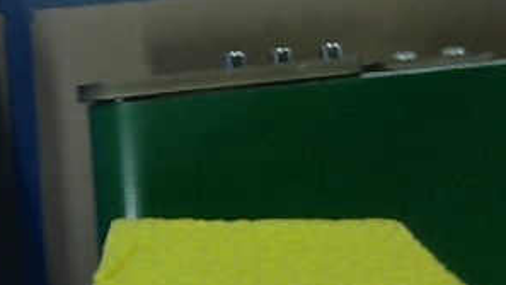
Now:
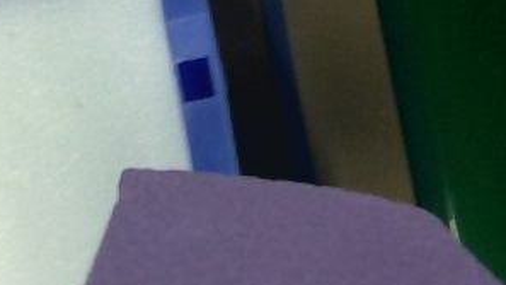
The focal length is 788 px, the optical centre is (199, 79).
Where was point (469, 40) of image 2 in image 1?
hidden
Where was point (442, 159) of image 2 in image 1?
out of view
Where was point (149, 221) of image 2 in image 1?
moved
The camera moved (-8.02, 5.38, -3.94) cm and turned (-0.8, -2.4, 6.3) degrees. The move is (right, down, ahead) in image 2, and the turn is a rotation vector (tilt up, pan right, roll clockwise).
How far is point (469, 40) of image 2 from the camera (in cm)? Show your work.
Match in image 1: hidden, so can't triangulate
Estimated depth ≈ 26.2 cm
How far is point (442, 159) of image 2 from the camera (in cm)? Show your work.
Match in image 1: out of view, so can't triangulate
Estimated depth ≈ 26.2 cm
